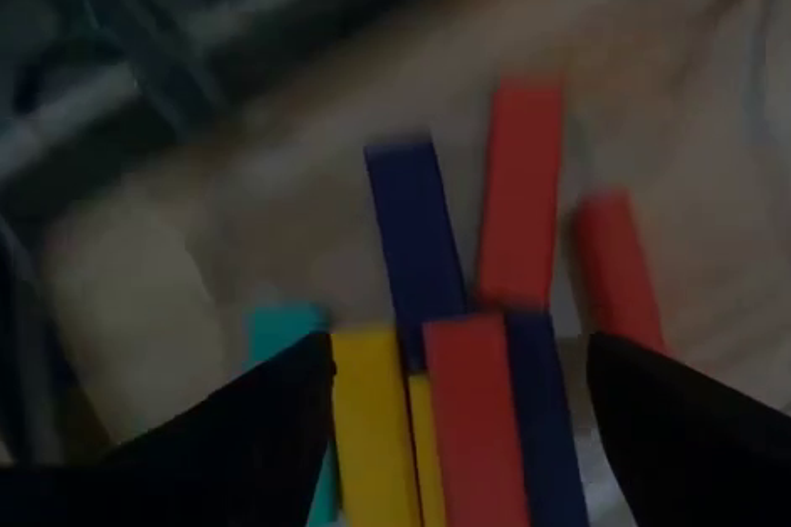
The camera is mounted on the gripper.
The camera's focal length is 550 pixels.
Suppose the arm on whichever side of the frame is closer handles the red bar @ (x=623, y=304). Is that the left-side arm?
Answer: no
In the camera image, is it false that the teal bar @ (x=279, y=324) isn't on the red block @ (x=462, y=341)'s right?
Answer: no
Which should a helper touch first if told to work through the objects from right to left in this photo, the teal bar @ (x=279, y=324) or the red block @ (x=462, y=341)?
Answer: the red block
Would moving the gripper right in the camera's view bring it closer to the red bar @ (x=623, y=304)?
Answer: yes
